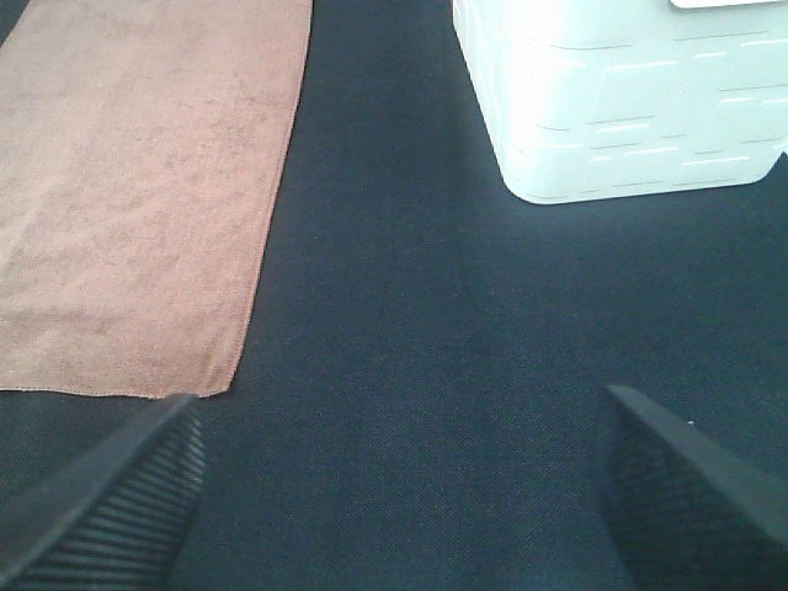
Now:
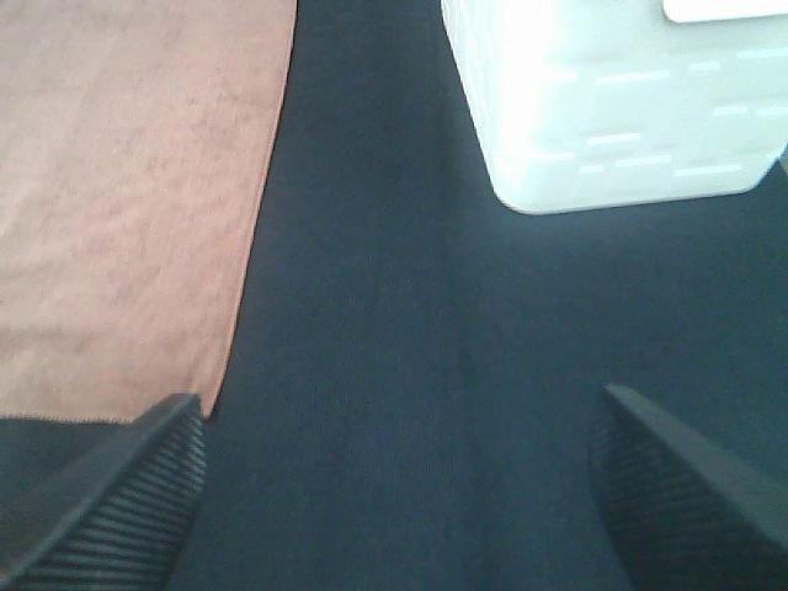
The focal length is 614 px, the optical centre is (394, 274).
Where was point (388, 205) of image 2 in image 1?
[400, 196]
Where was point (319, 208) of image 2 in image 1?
[333, 200]
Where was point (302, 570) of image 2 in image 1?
[316, 540]
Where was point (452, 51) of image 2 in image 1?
[462, 51]
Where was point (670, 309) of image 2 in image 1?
[679, 294]
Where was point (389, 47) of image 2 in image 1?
[401, 51]
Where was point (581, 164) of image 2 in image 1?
[590, 153]
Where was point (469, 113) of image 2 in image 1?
[479, 109]
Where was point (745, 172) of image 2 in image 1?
[753, 163]
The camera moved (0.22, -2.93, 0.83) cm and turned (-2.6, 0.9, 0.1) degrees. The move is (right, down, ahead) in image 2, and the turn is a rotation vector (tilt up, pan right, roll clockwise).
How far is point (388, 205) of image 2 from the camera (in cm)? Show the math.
Match in image 1: (400, 196)
Lens distortion: small
Without the rotation = (400, 196) rotated by (2.6, -0.9, -0.1) degrees = (390, 168)
Shift in y = 168 − 205 = -37 px
Pixels from centre = 168 − 274 = -106 px
Depth = (focal length × move down − pixels from centre × move ahead) ÷ shift = (614 × (-2.93) − (-106) × 0.83) ÷ (-37) = (-1799.02 − (-87.98)) ÷ (-37) = -1711.04 ÷ (-37) = 46.2 cm
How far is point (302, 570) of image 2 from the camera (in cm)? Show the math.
Match in image 1: (316, 540)
Lens distortion: small
Without the rotation = (316, 540) rotated by (2.6, -0.9, -0.1) degrees = (308, 508)
Shift in y = 508 − 570 = -62 px
Pixels from centre = 508 − 274 = 234 px
Depth = (focal length × move down − pixels from centre × move ahead) ÷ shift = (614 × (-2.93) − 234 × 0.83) ÷ (-62) = (-1799.02 − 194.22) ÷ (-62) = -1993.24 ÷ (-62) = 32.1 cm
